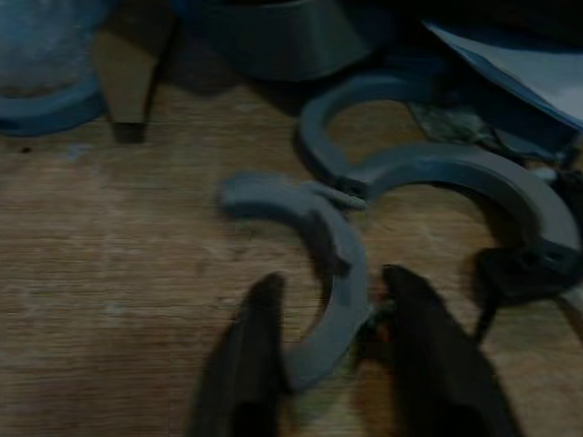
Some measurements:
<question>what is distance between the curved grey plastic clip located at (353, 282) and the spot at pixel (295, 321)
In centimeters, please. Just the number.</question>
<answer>2.1</answer>
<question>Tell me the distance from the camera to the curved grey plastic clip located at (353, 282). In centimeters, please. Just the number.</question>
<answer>10.0</answer>
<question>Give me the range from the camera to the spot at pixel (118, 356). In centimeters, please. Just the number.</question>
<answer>10.8</answer>
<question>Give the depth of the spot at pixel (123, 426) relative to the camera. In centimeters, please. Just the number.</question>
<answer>9.7</answer>
